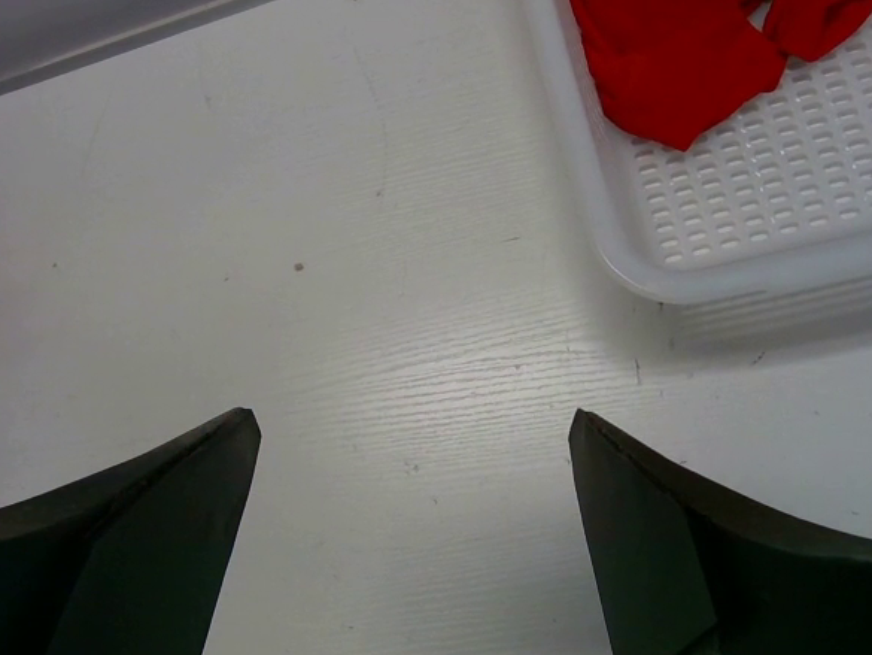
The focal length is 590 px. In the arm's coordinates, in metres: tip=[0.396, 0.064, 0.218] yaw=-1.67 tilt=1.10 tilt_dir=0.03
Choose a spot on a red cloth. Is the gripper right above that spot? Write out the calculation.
Red cloth: pixel (677, 61)
Where the gripper would land: (511, 457)
Offset right in the image ≈ 0.103 m
Offset up in the image ≈ 0.219 m
Image right, in the arm's axes = (cos(yaw), sin(yaw)) = (cos(-1.67), sin(-1.67)) = (-0.099, -0.995)
Image up, in the arm's axes = (-sin(yaw), cos(yaw)) = (0.995, -0.099)
Move = offset right × image right + offset up × image up = 0.103 × (-0.099, -0.995) + 0.219 × (0.995, -0.099) = (0.208, -0.124) m
New position = tip + move = (0.396, 0.064) + (0.208, -0.124) = (0.604, -0.060) m
Length of the move = √(0.208² + (-0.124)²) = 0.242 m
Lined up (within 0.02 m)? 0.242 ≥ 0.02, so no
